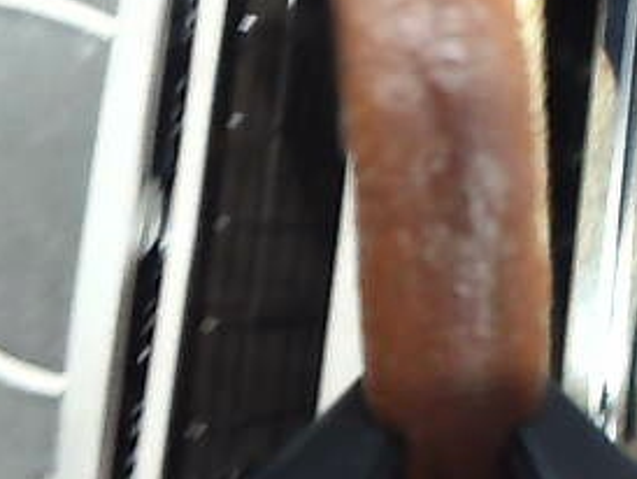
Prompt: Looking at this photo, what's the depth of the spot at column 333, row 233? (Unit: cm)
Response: Estimated at 29.7 centimeters.

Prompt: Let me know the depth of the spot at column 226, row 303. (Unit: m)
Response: Maybe 0.267 meters.

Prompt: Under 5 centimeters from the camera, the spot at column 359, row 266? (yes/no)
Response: no

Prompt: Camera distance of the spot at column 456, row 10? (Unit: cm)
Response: Somewhere near 9.9 centimeters.

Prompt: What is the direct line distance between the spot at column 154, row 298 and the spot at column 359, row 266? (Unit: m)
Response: Somewhere around 0.160 meters.

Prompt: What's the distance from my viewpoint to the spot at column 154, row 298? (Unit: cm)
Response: Somewhere near 25.9 centimeters.

